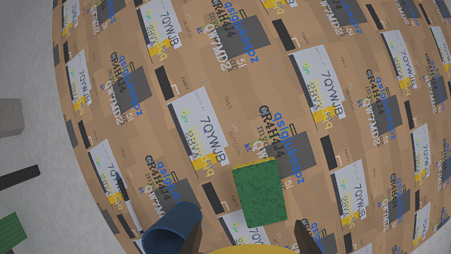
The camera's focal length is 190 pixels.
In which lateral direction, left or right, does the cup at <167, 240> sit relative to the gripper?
left

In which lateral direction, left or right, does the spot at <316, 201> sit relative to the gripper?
right

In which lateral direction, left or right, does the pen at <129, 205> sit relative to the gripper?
left

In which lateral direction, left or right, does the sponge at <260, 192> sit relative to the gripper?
right

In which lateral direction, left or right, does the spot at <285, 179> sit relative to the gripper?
right

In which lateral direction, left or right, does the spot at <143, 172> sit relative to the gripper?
left

